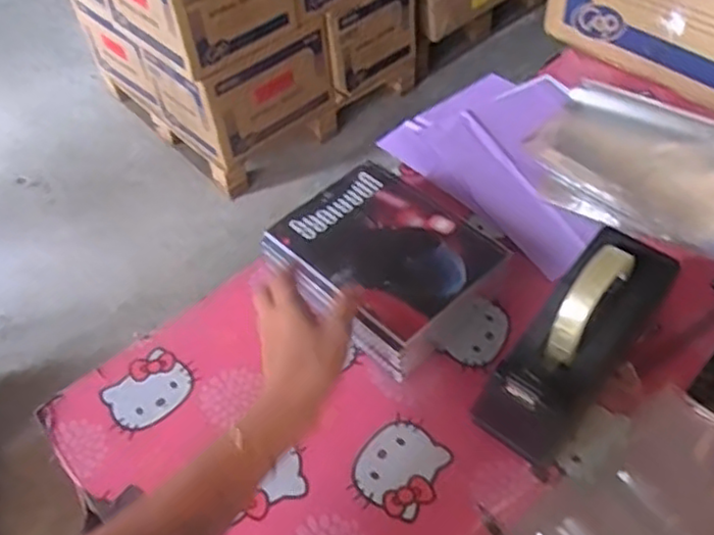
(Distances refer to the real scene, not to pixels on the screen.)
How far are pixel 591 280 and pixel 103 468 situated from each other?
0.45m

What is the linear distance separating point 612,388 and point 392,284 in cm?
22.1

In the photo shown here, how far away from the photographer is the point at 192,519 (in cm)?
45.0

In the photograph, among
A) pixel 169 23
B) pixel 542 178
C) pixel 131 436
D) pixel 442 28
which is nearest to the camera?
pixel 131 436

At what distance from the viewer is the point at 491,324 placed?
0.71 metres

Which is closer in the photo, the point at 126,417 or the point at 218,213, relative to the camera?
the point at 126,417

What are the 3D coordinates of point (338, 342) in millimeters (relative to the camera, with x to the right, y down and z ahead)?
(-14, 55, 510)

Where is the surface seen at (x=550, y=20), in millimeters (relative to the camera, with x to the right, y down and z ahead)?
(279, -355, 1007)

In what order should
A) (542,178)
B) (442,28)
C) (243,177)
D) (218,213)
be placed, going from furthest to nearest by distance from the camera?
1. (442,28)
2. (243,177)
3. (218,213)
4. (542,178)

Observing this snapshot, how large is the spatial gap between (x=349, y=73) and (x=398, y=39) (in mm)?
228

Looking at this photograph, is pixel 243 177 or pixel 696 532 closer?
pixel 696 532

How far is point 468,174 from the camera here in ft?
2.76

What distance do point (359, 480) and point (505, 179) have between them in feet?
1.29

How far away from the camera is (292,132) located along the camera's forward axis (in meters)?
2.29

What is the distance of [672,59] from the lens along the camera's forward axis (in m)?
0.91

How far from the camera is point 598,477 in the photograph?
60.2 centimetres

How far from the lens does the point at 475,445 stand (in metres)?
0.62

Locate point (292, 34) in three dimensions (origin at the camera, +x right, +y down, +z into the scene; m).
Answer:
(-0.188, -0.678, 2.033)

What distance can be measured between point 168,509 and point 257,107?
1785 mm

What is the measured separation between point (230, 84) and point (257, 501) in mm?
1596

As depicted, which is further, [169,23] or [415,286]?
[169,23]

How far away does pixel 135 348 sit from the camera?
709 mm

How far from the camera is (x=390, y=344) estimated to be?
63.5 cm
